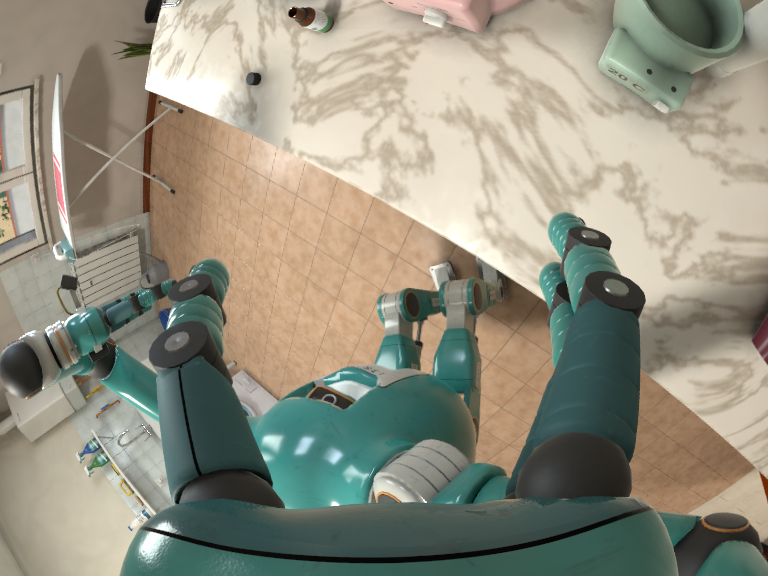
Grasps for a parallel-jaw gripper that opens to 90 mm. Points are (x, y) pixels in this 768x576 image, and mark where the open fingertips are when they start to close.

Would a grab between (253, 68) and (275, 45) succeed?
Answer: No

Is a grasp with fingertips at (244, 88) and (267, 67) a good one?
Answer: Yes

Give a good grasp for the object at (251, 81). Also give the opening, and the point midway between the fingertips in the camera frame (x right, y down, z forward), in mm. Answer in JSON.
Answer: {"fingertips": [[254, 91], [258, 66]], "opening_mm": 43, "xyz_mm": [-204, -333, 426]}

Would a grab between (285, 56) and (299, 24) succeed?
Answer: No

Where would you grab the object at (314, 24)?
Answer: [[302, 34], [318, 2]]

